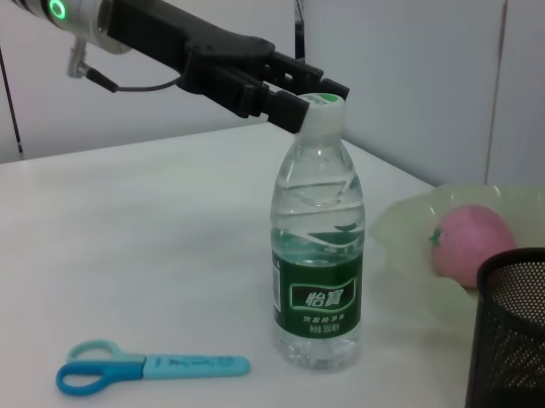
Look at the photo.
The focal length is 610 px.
The distance between the lens and the pink peach at 471,244 is 0.47m.
From the viewpoint of this photo, point 8,351 is 0.44m away.
Looking through the camera, point 194,74 is about 0.36m away.
The camera is separated from point 304,175 by 0.36m.
In this image, the depth of point 442,285 is roughly 0.41m.
Comparing point 416,364 with point 52,137, the object at greater depth is point 52,137.
